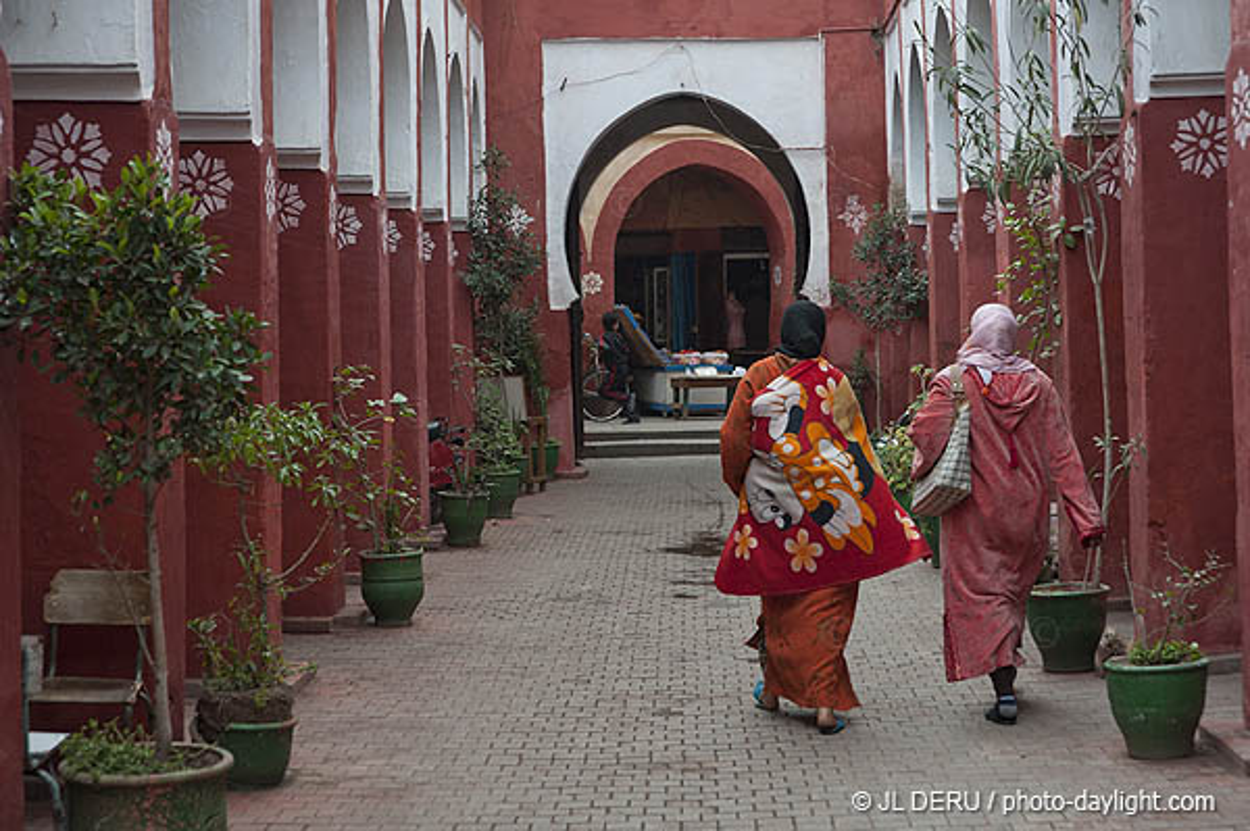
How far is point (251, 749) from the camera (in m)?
6.039
